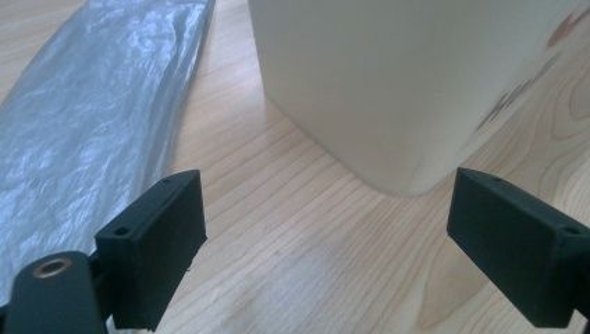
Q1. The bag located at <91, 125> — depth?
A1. ~17.3cm

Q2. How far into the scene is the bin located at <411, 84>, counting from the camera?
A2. ~11.0cm

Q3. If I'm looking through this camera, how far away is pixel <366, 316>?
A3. ~12.8cm

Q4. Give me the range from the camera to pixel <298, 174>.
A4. ~17.3cm

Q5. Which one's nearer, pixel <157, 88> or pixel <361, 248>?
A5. Pixel <361, 248>

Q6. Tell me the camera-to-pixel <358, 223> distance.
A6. ~15.4cm

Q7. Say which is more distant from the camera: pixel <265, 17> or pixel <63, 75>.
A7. Pixel <63, 75>

